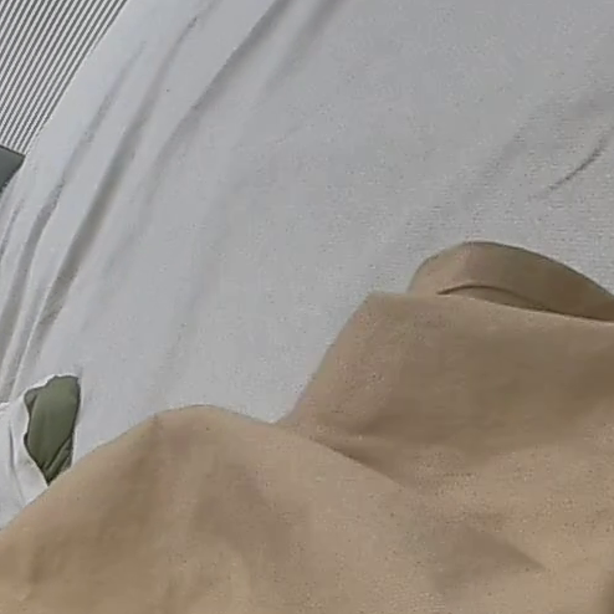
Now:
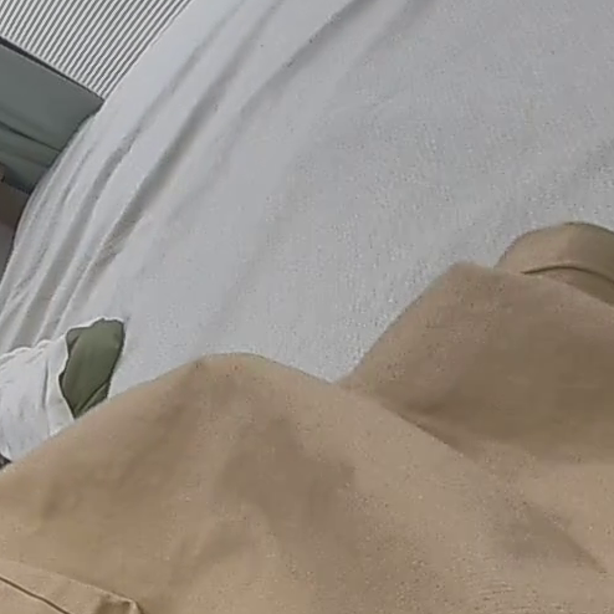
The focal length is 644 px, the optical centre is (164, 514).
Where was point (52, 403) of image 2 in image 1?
[21, 464]
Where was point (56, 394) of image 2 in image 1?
[23, 455]
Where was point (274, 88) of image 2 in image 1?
[185, 131]
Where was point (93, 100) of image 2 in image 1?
[13, 158]
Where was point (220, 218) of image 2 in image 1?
[153, 264]
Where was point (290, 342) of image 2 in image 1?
[237, 377]
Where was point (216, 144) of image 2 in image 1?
[139, 192]
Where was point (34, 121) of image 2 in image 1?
out of view
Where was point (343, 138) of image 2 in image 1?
[257, 174]
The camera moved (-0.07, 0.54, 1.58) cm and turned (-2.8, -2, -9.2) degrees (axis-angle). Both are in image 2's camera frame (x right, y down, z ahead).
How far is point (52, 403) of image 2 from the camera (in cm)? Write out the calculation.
In image 1: (21, 464)
Lens distortion: small
Corrected for the turn = (21, 464) rotated by (2.8, 2, 9.2) degrees = (56, 412)
Disparity in y = 412 - 403 = 9 px, too small to triangulate
Depth by eye ≈ 49.4 cm
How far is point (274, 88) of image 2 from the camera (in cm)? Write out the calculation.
In image 1: (185, 131)
Lens distortion: too large to triangulate
Depth by eye ≈ 41.9 cm
